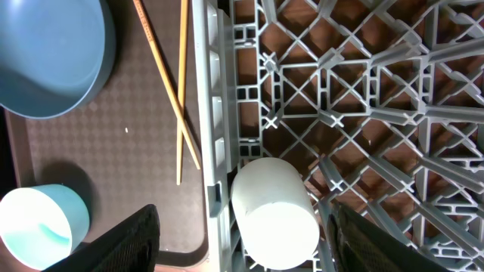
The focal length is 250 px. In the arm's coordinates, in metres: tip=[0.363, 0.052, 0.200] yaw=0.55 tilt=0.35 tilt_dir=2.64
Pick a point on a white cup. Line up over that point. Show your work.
White cup: at (271, 203)
Spot straight below the gripper: (270, 144)
Offset right in the picture ≈ 0.008 m
Offset up in the picture ≈ -0.026 m
Picture right, in the arm's axes = (cos(yaw), sin(yaw)) = (cos(0.55), sin(0.55)) = (0.853, 0.523)
Picture up, in the arm's axes = (-sin(yaw), cos(yaw)) = (-0.523, 0.853)
Move = offset right × picture right + offset up × picture up = 0.008 × (0.853, 0.523) + (-0.026) × (-0.523, 0.853) = (0.020, -0.018) m
Goal = tip + move = (0.363, 0.052) + (0.020, -0.018) = (0.383, 0.034) m
Length of the move = √(0.020² + (-0.018)²) = 0.027 m
Lined up before the move (within 0.02 m)? 0.027 ≥ 0.02, so no
